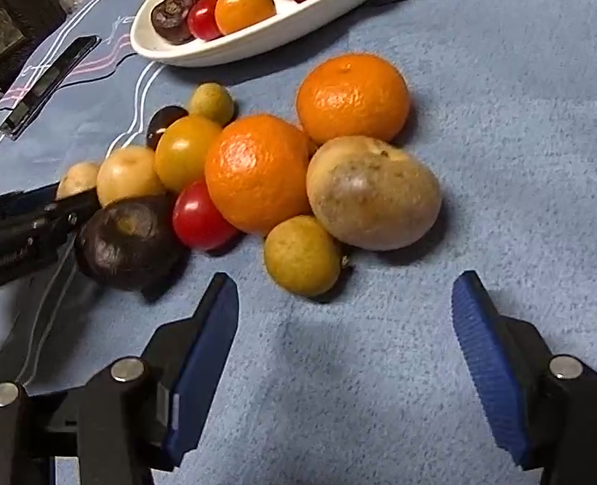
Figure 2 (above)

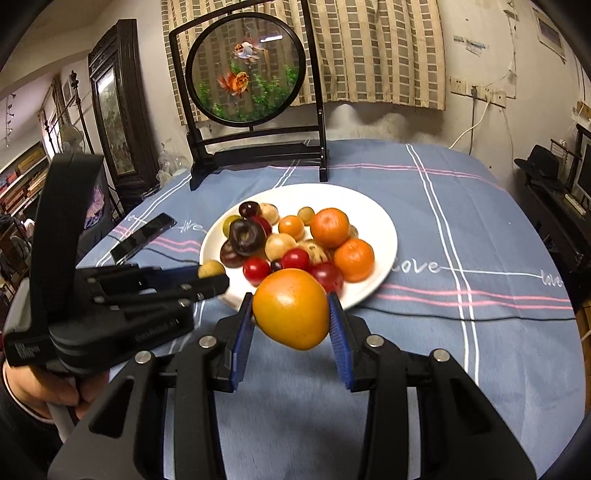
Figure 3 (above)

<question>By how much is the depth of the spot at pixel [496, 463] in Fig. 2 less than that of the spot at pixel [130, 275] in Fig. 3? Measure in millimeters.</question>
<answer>45</answer>
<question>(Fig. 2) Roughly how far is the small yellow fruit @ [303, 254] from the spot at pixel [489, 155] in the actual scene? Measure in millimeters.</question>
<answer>76</answer>
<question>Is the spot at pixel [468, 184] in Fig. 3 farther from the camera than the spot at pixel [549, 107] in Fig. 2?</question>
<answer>yes</answer>
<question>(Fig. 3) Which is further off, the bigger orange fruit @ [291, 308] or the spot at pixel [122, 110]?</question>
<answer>spot at pixel [122, 110]</answer>
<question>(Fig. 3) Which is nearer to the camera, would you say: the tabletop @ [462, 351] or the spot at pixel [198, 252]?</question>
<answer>tabletop @ [462, 351]</answer>
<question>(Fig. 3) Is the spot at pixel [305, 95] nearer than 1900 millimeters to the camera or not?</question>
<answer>yes</answer>
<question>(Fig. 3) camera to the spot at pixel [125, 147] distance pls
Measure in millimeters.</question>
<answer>1218</answer>
